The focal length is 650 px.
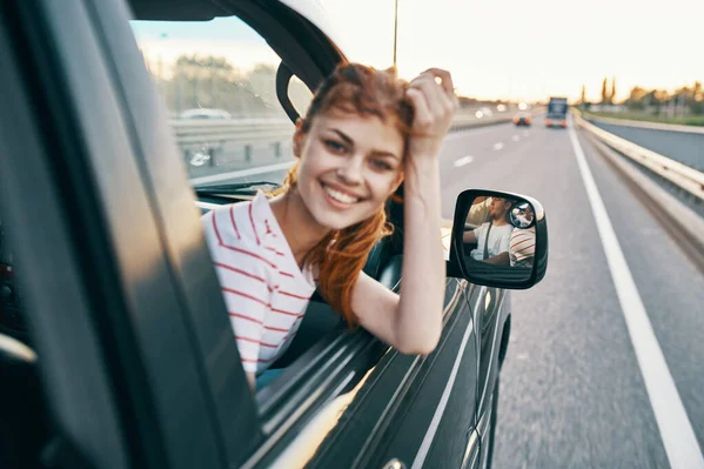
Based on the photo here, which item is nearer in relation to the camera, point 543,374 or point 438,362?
point 438,362

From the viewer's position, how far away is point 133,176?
839 mm

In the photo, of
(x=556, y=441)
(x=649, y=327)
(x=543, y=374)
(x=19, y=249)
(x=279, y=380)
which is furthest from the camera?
(x=649, y=327)

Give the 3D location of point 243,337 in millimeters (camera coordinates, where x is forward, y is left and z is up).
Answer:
(1328, 219, -210)

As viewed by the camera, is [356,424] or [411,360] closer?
[356,424]

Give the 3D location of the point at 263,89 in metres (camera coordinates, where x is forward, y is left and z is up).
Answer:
(2.28, 0.31, 0.50)

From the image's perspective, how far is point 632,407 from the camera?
3.95 m

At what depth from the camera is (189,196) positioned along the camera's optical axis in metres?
0.96

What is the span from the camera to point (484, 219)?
6.91ft

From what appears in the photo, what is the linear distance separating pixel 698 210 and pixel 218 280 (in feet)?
37.2

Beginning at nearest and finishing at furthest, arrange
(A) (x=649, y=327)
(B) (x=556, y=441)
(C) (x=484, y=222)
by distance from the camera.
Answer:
(C) (x=484, y=222), (B) (x=556, y=441), (A) (x=649, y=327)

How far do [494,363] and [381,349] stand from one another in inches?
58.0

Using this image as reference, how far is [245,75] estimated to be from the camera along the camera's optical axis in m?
2.19

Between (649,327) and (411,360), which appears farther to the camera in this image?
(649,327)

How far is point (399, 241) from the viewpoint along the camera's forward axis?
2.29 m

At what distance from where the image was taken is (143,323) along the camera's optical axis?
823 mm

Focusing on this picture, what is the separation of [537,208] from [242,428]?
1.32m

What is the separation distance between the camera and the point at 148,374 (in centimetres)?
82

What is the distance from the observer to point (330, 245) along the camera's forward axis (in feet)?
5.45

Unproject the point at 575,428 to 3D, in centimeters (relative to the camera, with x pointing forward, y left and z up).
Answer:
(363, -124, -108)

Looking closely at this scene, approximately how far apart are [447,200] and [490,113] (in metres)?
67.2

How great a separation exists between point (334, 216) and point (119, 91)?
73 centimetres

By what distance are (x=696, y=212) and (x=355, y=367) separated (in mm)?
10635
